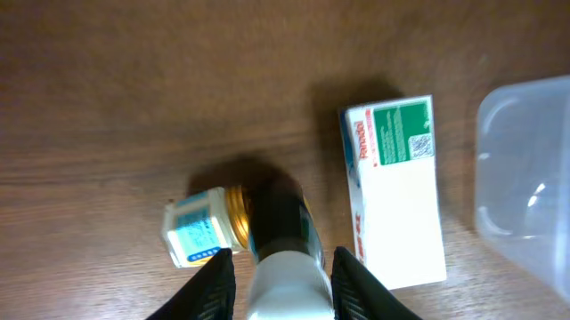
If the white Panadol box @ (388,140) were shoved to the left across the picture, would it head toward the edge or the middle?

the middle

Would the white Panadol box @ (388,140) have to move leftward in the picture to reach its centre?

yes

